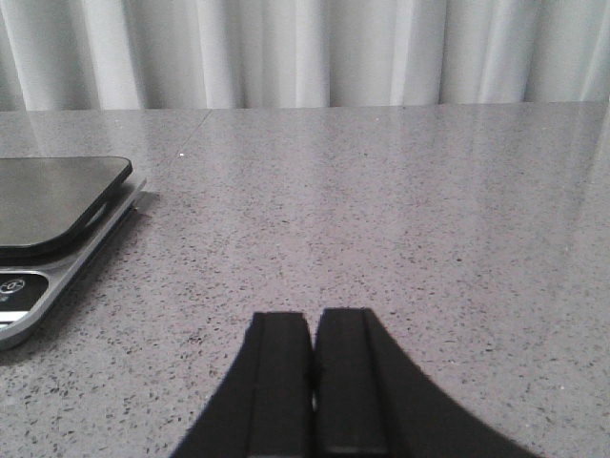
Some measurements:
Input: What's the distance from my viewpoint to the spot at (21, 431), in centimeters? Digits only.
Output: 19.3
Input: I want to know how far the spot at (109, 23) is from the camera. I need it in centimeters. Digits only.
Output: 62.5
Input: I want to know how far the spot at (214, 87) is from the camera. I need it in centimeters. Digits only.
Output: 66.6
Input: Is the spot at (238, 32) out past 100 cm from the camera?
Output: nope
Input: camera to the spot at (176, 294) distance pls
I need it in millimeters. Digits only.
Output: 275
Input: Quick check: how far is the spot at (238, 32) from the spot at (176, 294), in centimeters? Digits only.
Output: 47.9
